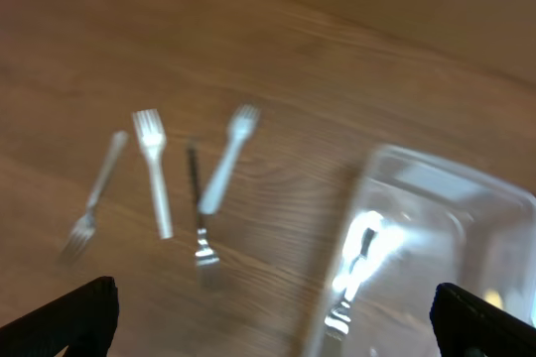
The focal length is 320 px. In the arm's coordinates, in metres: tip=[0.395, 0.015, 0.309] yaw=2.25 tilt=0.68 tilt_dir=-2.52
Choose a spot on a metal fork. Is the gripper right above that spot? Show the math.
Metal fork: pixel (82, 231)
Spot straight below the gripper: (262, 261)
Gap right in the picture ≈ -0.228 m
Gap up in the picture ≈ 0.033 m
Picture right, in the arm's axes = (cos(yaw), sin(yaw)) = (cos(2.25), sin(2.25)) = (-0.628, 0.778)
Picture up, in the arm's axes = (-sin(yaw), cos(yaw)) = (-0.778, -0.628)
Move = gap right × picture right + gap up × picture up = -0.228 × (-0.628, 0.778) + 0.033 × (-0.778, -0.628) = (0.118, -0.198) m
Goal = tip + move = (0.395, 0.015) + (0.118, -0.198) = (0.513, -0.183) m
Length of the move = √(0.118² + (-0.198)²) = 0.230 m
Lined up (within 0.02 m)? 0.230 ≥ 0.02, so no
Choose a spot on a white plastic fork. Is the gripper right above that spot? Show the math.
White plastic fork: pixel (149, 127)
Spot straight below the gripper: (262, 261)
Gap right in the picture ≈ -0.158 m
Gap up in the picture ≈ 0.175 m
Picture right, in the arm's axes = (cos(yaw), sin(yaw)) = (cos(2.25), sin(2.25)) = (-0.628, 0.778)
Picture up, in the arm's axes = (-sin(yaw), cos(yaw)) = (-0.778, -0.628)
Move = gap right × picture right + gap up × picture up = -0.158 × (-0.628, 0.778) + 0.175 × (-0.778, -0.628) = (-0.037, -0.233) m
Goal = tip + move = (0.395, 0.015) + (-0.037, -0.233) = (0.358, -0.218) m
Length of the move = √((-0.037)² + (-0.233)²) = 0.236 m
Lined up (within 0.02 m)? 0.236 ≥ 0.02, so no
